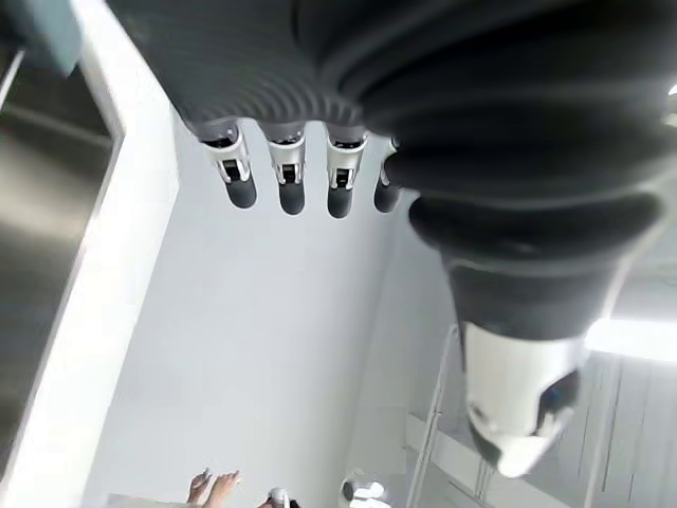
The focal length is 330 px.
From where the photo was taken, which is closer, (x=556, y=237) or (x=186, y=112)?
(x=556, y=237)

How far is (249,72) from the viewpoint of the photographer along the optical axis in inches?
2.50

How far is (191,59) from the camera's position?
6.3cm

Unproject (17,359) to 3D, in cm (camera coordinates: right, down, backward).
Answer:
(-31.1, 8.1, -30.9)

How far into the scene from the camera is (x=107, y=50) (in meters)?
0.307

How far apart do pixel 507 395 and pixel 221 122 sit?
0.096m

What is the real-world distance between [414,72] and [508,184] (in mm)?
22

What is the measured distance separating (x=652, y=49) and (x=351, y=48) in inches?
1.44

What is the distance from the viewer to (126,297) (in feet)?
2.462

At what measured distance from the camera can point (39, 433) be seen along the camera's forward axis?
1.431 feet

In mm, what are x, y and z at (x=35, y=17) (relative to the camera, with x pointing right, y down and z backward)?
(-176, -145, -181)

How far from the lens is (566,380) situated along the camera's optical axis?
0.214 ft

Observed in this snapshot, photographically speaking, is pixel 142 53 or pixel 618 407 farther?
pixel 618 407

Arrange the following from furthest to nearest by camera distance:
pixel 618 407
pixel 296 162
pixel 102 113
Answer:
pixel 618 407, pixel 102 113, pixel 296 162

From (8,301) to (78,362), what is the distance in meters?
0.276

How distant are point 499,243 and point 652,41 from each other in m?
0.030

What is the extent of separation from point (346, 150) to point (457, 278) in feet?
0.308

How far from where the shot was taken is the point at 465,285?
6.4 centimetres

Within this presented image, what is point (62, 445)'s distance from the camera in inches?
22.51

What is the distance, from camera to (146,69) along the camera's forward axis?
1.447ft

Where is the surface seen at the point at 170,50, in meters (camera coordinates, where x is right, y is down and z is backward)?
(-0.033, -0.041, -0.061)

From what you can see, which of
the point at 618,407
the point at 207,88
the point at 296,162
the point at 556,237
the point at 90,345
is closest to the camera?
the point at 556,237

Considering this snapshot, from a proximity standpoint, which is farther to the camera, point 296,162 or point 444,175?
point 296,162
